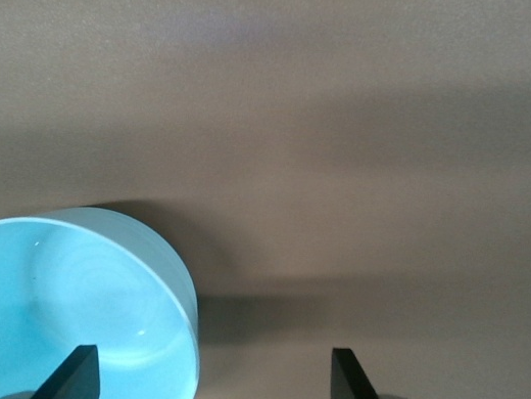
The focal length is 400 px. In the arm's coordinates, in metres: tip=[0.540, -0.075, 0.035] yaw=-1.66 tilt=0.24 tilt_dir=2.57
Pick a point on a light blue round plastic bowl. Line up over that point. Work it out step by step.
Light blue round plastic bowl: at (22, 290)
Where the gripper would land: (231, 305)
Offset right in the picture ≈ -0.109 m
Offset up in the picture ≈ 0.005 m
Picture right, in the arm's axes = (cos(yaw), sin(yaw)) = (cos(-1.66), sin(-1.66)) = (-0.089, -0.996)
Picture up, in the arm's axes = (-sin(yaw), cos(yaw)) = (0.996, -0.089)
Move = offset right · picture right + offset up · picture up = -0.109 · (-0.089, -0.996) + 0.005 · (0.996, -0.089) = (0.015, 0.108) m
Target = tip + move = (0.540, -0.075) + (0.015, 0.108) = (0.555, 0.033) m
Distance to move = √(0.015² + 0.108²) = 0.109 m
Lined up before moving (within 0.02 m)? 0.109 ≥ 0.02, so no
